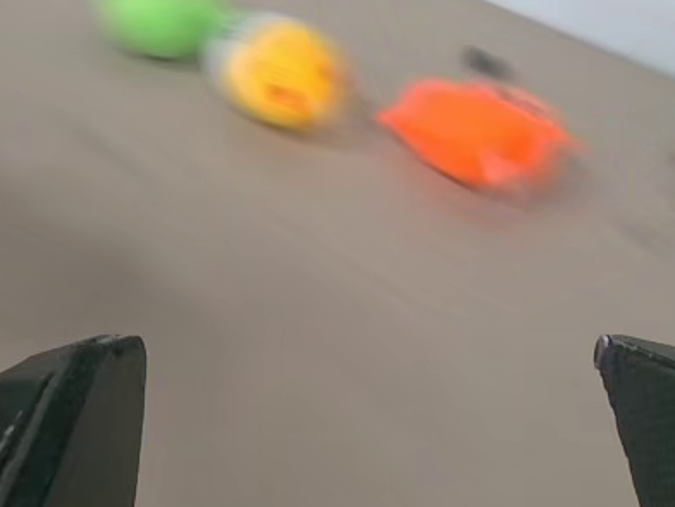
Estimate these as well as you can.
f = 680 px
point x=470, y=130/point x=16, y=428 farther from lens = point x=470, y=130
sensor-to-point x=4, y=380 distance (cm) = 7.3
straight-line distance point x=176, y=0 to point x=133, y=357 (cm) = 41.0
